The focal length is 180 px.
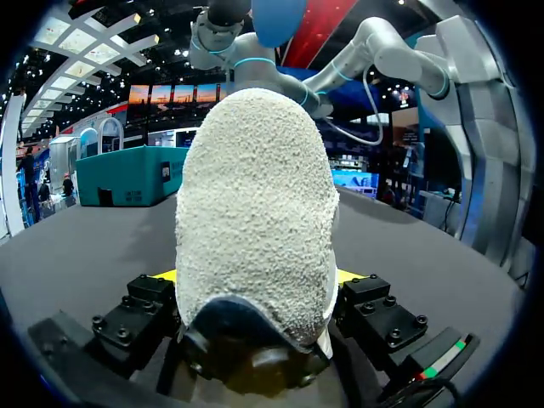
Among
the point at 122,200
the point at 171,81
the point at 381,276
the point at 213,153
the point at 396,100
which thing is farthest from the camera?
the point at 171,81

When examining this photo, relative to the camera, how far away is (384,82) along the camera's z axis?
279.4 cm

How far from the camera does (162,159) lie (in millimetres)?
413

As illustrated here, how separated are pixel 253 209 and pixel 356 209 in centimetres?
38.1

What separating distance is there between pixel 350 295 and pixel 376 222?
0.287 metres

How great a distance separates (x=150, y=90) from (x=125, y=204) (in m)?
5.719

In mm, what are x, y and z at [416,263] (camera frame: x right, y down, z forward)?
(181, 73, 152)

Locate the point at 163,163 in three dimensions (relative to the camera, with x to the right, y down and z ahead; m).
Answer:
(-0.276, -0.107, 0.419)

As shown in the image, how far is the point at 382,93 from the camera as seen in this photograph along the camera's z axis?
2.926 m

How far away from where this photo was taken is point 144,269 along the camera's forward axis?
14.6 centimetres

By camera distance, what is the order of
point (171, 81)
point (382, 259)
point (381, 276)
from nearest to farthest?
point (381, 276) < point (382, 259) < point (171, 81)

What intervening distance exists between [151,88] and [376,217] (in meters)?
6.085

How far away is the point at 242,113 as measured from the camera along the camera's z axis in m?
0.058

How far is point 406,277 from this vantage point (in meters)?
0.133

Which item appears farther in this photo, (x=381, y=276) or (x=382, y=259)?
(x=382, y=259)

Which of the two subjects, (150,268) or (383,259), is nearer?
(150,268)

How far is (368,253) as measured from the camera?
18.9cm

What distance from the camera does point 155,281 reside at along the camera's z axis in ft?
0.217

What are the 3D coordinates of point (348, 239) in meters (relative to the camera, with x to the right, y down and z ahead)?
(0.115, 0.050, 0.232)

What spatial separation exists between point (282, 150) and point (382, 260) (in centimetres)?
19.2

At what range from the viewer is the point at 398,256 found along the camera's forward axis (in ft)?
0.572

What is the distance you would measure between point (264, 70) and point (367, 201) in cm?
42.6

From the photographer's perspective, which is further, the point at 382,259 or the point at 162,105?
the point at 162,105
